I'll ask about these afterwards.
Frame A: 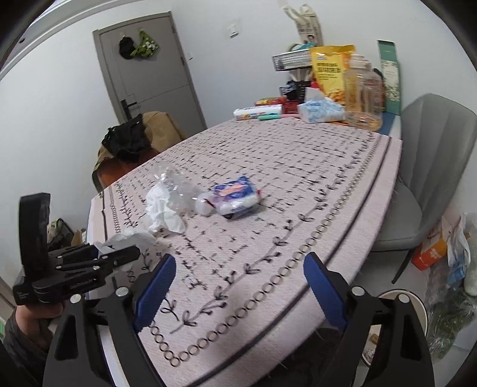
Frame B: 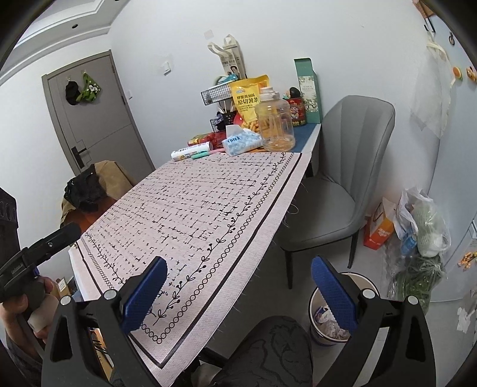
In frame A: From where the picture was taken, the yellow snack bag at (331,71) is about 492 mm away.
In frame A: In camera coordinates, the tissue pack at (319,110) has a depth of 472 mm.
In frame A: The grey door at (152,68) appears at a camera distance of 1319 mm.
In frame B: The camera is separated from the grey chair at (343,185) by 828 mm.
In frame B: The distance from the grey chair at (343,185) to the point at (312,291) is 604 mm.
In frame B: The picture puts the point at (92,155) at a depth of 1382 mm.
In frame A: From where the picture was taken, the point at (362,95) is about 354 mm away.
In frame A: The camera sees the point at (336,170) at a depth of 284 mm.
